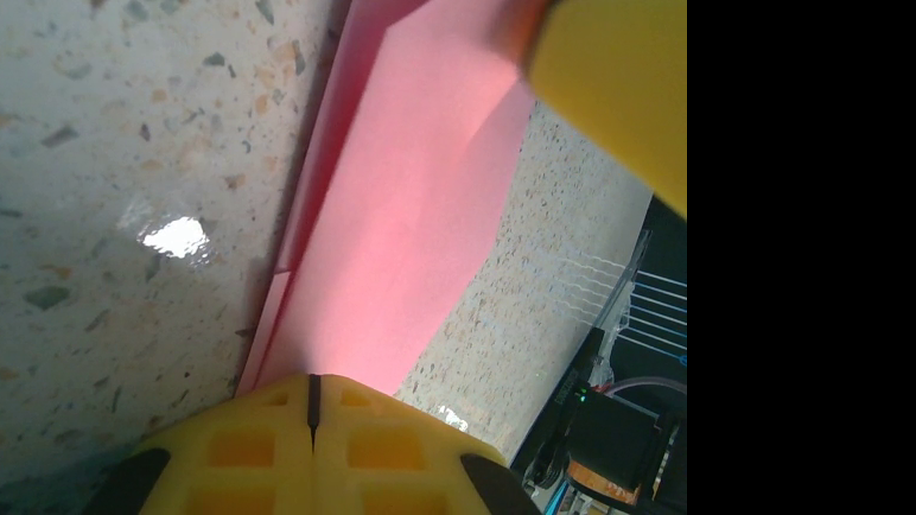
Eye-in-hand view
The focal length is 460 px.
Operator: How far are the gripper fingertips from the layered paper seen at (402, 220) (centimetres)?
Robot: 4.2 cm
